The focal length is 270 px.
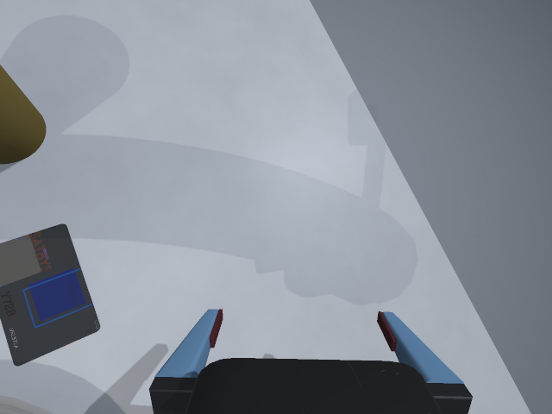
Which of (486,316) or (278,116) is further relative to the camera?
(486,316)

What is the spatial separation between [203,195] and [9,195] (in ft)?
0.46

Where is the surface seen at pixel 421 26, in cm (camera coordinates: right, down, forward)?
(75.5, -93.8, 139.5)

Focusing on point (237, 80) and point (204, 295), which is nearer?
point (204, 295)

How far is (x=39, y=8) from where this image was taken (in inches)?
9.29

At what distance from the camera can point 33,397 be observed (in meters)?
0.18

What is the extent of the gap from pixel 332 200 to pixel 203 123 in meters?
0.14

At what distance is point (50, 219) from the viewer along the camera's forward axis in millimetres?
206

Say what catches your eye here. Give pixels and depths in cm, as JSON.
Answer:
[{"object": "card", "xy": [43, 294], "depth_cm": 19.4}]

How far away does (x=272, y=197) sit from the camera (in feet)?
0.83

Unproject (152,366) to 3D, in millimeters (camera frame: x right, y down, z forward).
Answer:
(-93, 120, 202)

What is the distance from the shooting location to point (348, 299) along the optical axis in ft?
0.82

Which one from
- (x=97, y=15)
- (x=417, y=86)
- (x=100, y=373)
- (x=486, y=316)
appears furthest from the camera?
(x=417, y=86)

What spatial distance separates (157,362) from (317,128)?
252 mm

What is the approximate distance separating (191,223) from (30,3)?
23.9 centimetres

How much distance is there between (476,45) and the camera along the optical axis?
1470 millimetres

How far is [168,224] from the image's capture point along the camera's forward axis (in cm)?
22.5

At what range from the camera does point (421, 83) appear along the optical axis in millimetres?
1312
